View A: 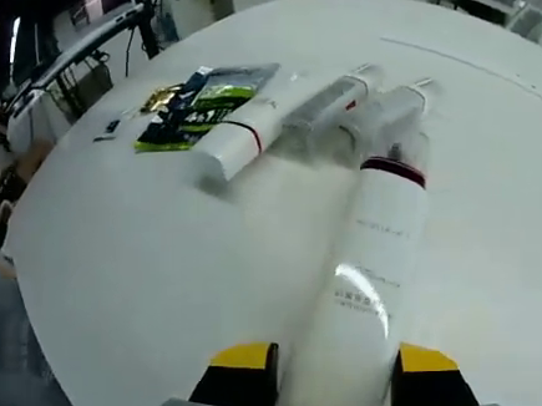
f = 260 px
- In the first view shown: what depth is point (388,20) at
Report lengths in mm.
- Estimated at 406 mm.
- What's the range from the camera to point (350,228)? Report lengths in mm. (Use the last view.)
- The camera is 109 mm from point (350,228).
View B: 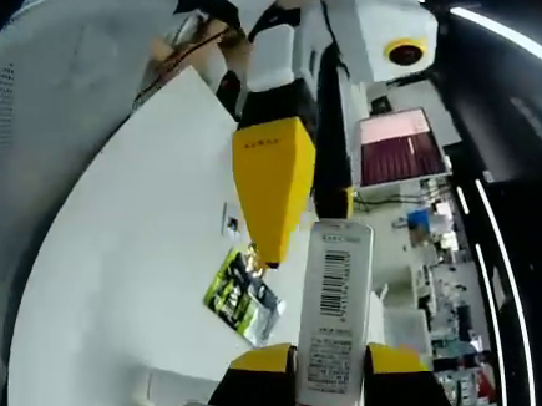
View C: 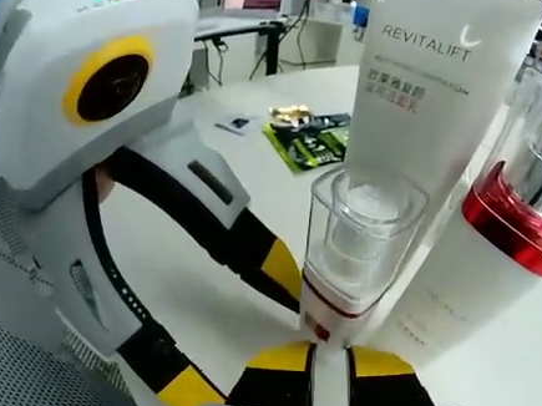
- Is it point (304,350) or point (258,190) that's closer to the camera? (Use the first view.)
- Pretty sure it's point (304,350).
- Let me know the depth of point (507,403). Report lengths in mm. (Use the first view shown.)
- The depth is 64 mm.
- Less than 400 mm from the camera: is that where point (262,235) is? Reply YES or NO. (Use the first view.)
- YES
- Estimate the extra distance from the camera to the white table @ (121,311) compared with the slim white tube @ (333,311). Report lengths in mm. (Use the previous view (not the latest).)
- I'd say 149 mm.
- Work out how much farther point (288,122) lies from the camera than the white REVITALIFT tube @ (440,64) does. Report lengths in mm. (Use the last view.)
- Roughly 305 mm farther from the camera.
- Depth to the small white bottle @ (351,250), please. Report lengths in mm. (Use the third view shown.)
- Close to 67 mm.
